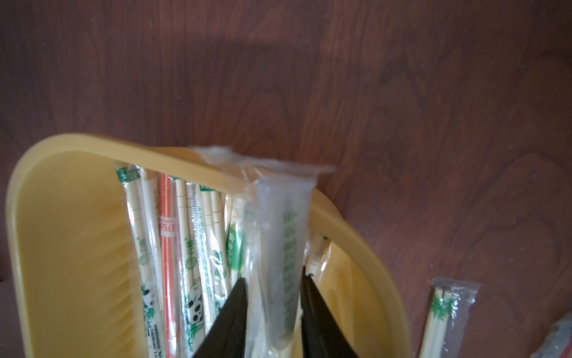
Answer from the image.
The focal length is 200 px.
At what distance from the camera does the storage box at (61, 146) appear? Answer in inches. 2.9 in
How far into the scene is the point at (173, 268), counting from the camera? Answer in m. 0.124 m
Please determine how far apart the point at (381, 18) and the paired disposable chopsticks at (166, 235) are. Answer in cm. 15.7 cm
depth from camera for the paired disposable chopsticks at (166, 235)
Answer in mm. 120 mm
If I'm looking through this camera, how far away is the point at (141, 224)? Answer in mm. 122 mm
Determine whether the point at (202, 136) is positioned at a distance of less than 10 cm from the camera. No
